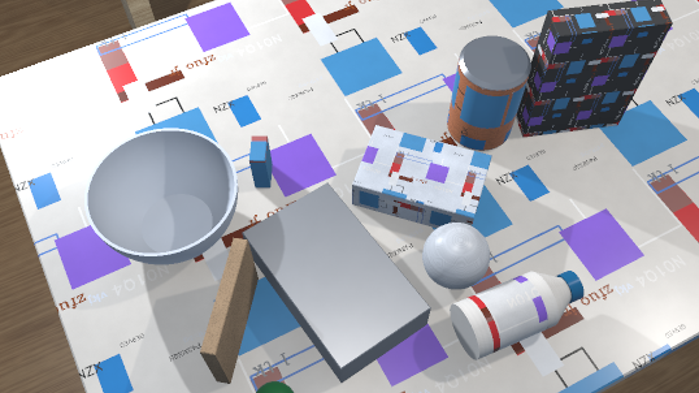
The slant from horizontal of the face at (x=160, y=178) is 53°.
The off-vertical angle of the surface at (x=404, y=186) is 90°.
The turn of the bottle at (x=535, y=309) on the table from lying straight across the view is 24°.
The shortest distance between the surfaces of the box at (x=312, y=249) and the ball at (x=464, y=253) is 2.5 cm.
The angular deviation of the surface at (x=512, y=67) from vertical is 90°.
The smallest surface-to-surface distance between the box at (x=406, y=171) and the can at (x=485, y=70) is 2.8 cm.
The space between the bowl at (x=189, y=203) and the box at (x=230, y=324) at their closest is 2.4 cm.
